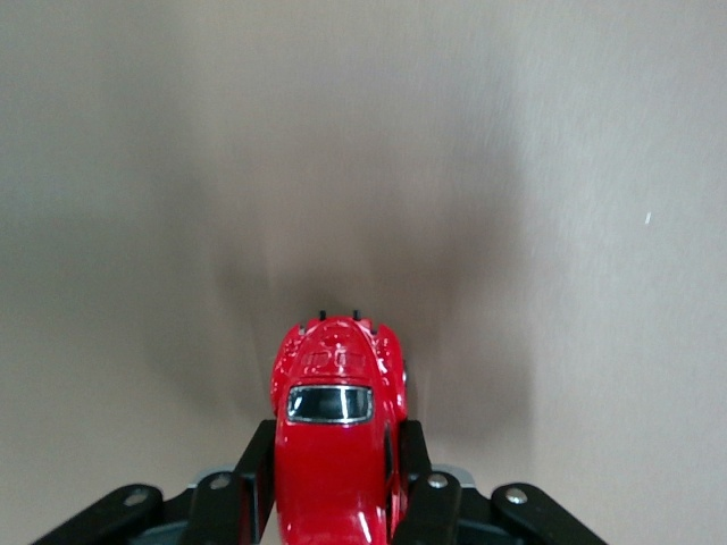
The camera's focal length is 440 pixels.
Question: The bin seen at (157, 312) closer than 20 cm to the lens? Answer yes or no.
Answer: not in this picture

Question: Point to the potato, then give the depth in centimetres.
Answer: no potato in view

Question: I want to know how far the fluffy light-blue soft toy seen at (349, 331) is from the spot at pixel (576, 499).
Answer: fluffy light-blue soft toy not found

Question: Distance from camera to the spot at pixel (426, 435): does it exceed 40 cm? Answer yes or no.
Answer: no

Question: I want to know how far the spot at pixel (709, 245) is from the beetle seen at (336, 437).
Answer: approximately 13.0 cm

